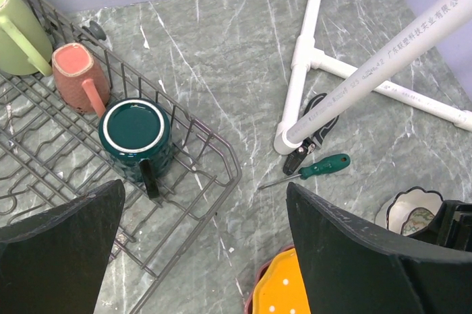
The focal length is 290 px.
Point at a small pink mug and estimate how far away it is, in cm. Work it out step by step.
Pixel: (81, 81)
Opposite edges: (59, 92), (102, 70)
Apparent span = √((102 − 59)² + (92 − 70)²) = 48 px
Real span ≈ 6.3 cm
Distance from the camera = focal length × real span ÷ apparent span = 290 × 6.3 ÷ 48 = 38.1 cm
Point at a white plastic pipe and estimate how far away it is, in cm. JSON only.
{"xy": [460, 5], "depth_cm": 18.7}
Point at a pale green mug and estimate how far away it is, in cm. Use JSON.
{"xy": [5, 30], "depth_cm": 34.3}
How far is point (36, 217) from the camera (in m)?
0.10
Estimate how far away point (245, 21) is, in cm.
54.8
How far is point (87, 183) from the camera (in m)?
0.40
